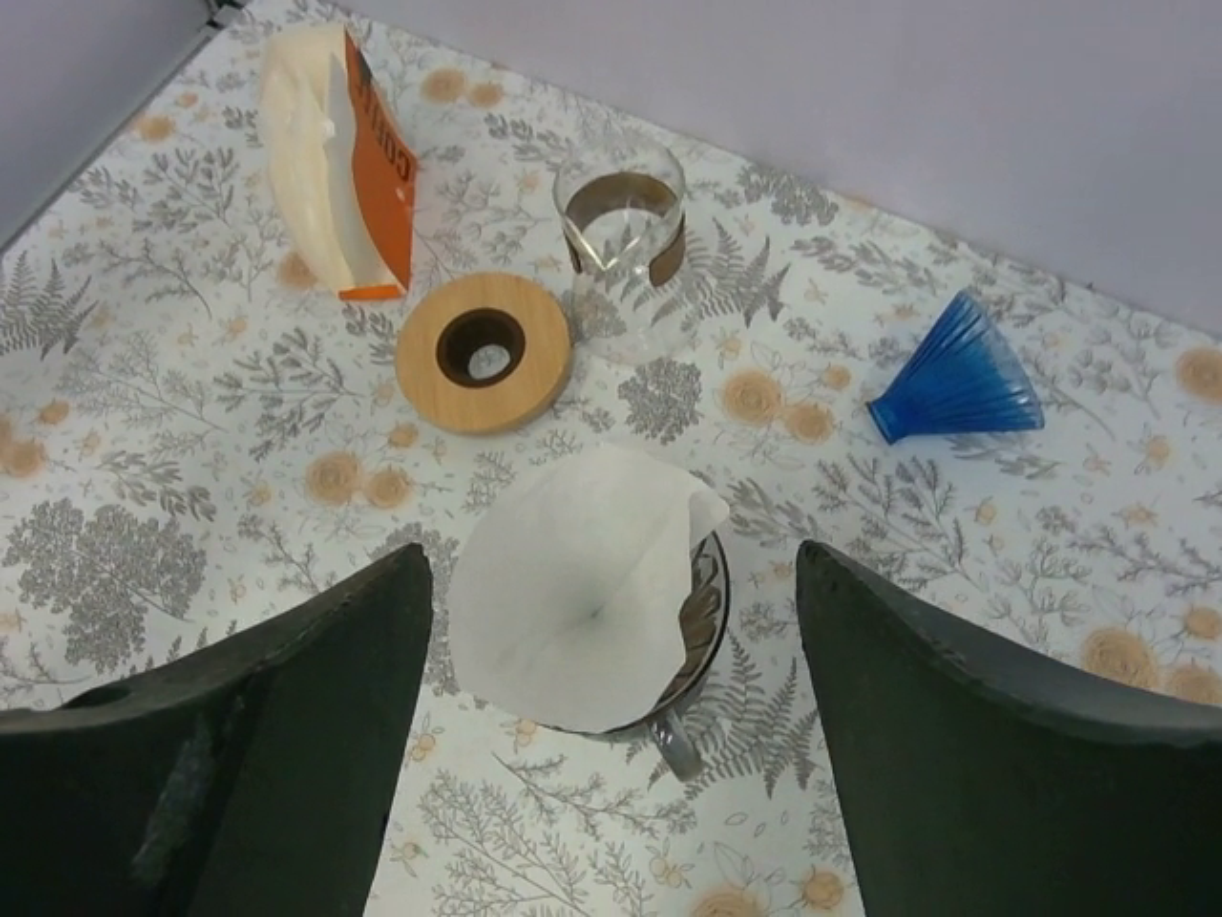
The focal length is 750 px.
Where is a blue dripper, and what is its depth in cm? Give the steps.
Position in the image: (965, 383)
Edge pixels: (885, 439), (1012, 351)
Apparent size = √((1012 - 885)² + (439 - 351)²) = 155 px
Real size ≈ 8.7 cm
Depth = focal length × real size / apparent size = 750 × 8.7 / 155 = 42.1 cm
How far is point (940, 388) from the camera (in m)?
0.442
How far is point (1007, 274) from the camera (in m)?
0.516
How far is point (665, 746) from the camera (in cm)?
35.5
